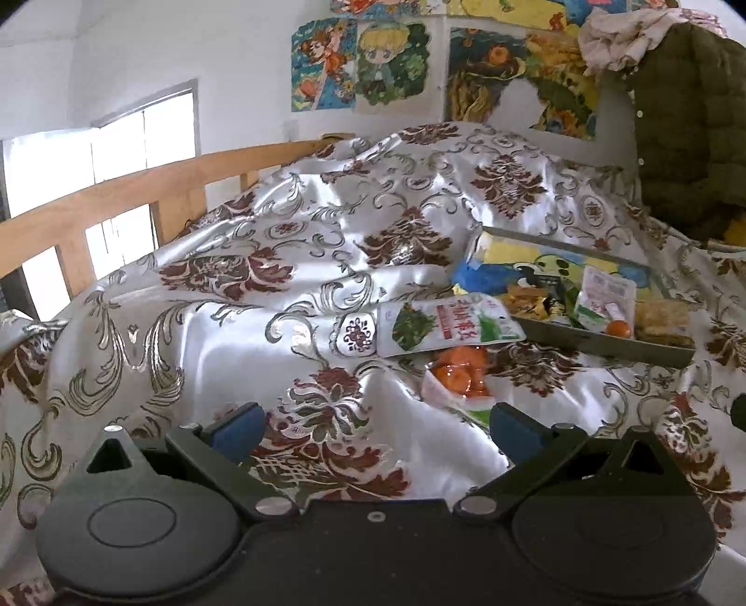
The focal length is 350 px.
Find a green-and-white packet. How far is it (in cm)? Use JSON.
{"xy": [443, 324], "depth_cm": 38.3}
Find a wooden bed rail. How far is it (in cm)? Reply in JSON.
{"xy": [117, 196], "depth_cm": 37.2}
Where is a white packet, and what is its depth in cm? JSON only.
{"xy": [606, 299], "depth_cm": 43.5}
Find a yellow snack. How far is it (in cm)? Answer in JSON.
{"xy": [527, 299], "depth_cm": 46.6}
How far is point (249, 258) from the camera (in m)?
0.40
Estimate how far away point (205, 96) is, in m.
1.17
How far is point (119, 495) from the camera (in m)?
0.05
